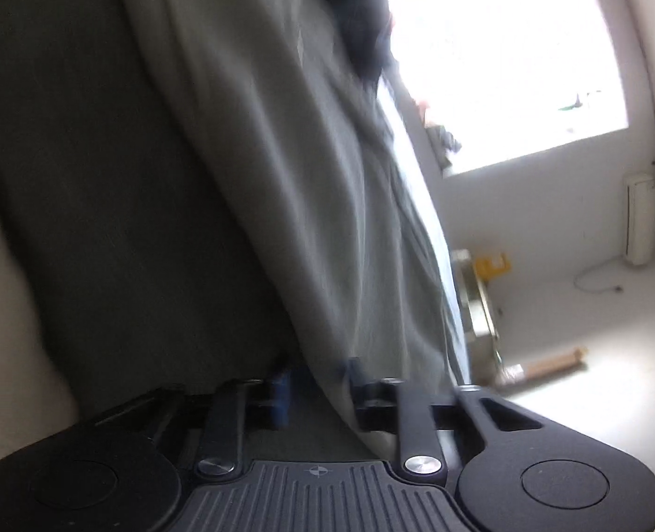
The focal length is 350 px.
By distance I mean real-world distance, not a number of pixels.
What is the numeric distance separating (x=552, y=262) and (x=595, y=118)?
1265 millimetres

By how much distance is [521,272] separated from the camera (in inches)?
98.69

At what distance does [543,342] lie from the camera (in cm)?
215.6

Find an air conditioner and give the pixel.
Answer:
(640,218)

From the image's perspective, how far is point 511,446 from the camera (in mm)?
61

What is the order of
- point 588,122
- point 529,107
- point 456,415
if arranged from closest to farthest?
point 456,415 < point 588,122 < point 529,107

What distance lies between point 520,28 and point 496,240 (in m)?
1.73

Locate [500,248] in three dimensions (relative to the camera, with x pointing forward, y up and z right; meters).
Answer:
(2.457, 0.143, 1.323)

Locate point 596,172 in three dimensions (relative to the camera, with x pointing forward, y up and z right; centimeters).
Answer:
(199.2, 73.2, 201.8)

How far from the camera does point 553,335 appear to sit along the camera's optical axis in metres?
2.16

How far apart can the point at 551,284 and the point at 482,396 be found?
9.948 feet

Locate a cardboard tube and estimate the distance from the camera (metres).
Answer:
(546, 362), 1.959 metres

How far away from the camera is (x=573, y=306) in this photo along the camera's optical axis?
7.351ft

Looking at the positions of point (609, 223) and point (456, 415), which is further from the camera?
point (609, 223)

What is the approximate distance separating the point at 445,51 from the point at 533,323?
7.250 ft

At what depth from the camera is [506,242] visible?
2.43 metres

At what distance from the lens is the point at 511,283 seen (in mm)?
2574

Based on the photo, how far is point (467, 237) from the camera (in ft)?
8.07

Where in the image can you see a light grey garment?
[300, 185]

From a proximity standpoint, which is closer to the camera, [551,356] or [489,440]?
[489,440]

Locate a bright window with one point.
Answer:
(505,60)
